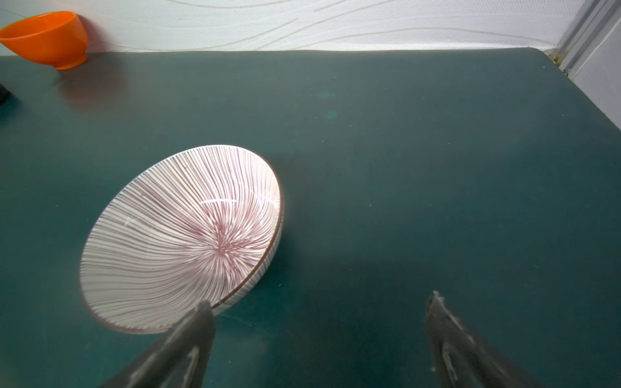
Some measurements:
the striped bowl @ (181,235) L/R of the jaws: left
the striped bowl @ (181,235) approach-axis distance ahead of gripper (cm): 8.3
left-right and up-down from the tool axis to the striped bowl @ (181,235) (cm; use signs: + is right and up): (-11.3, -2.4)
